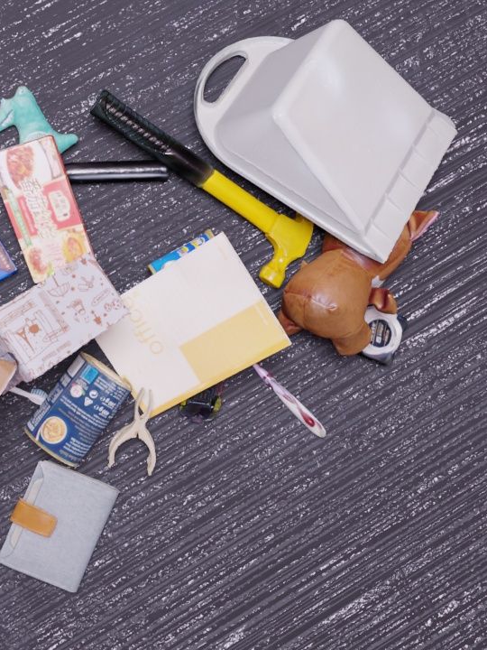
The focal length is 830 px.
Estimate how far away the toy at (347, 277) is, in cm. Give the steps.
Edges: (414, 211), (370, 359)
Actual span ≈ 17.9 cm
Span in the image = √((414 - 370)² + (359 - 211)²) = 154 px
Depth = focal length × actual span / span in the image = 830 × 17.9 / 154 = 96.5 cm
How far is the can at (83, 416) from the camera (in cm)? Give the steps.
Edges: (108, 367), (45, 452)
Actual span ≈ 12.0 cm
Span in the image = √((108 - 45)² + (452 - 367)²) = 106 px
Depth = focal length × actual span / span in the image = 830 × 12.0 / 106 = 94.0 cm
